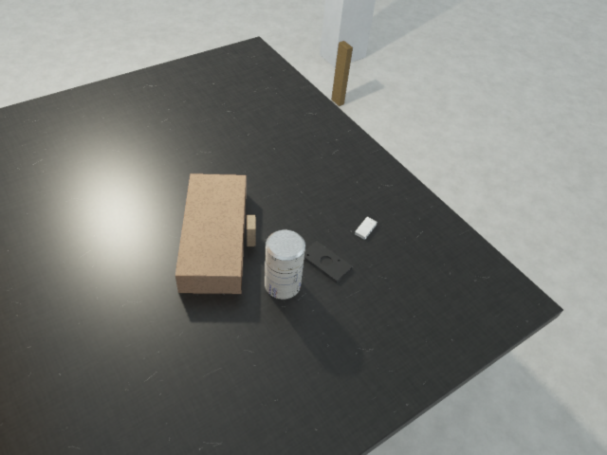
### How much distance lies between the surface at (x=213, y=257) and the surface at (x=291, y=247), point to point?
15.3 centimetres

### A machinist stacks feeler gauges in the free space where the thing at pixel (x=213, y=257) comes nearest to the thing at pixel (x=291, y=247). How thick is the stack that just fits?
4.2 centimetres

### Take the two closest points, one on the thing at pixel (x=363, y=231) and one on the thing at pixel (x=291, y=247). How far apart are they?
16.0 centimetres

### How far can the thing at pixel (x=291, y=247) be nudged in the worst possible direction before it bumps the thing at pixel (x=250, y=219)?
7.2 centimetres

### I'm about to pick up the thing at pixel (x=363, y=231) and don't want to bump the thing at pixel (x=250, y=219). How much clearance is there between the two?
19.9 centimetres

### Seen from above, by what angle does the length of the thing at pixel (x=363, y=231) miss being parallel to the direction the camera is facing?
28 deg

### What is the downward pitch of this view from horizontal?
49 deg

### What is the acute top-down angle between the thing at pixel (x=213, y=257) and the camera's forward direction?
7 deg

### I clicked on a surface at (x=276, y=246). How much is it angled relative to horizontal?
1 deg

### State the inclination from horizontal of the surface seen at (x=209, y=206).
0 deg

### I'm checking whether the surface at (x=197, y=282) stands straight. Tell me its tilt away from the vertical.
0 deg

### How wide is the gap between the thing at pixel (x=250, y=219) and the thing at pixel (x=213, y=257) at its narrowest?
0.6 centimetres

